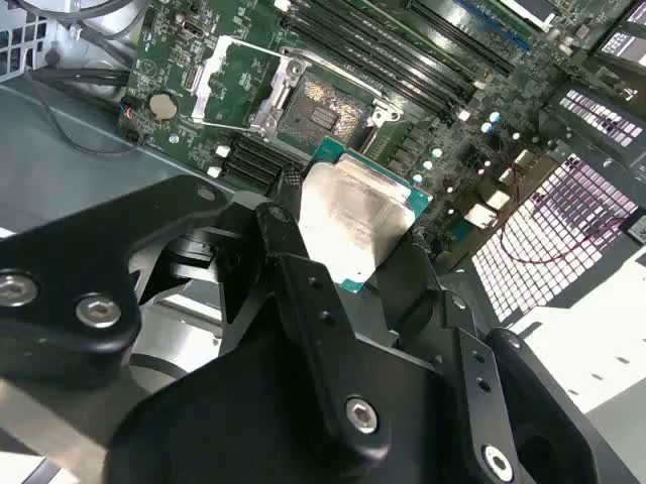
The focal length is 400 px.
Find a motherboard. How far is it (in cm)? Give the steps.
Location: (436, 90)
Endpoints: (120, 127), (540, 127)
Apparent size = 540 - 120 = 420 px
True size ≈ 33.3 cm
Depth = focal length · true size / apparent size = 400 · 33.3 / 420 = 31.7 cm
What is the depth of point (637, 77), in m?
0.223
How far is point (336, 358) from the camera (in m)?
0.070
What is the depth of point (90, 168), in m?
0.279
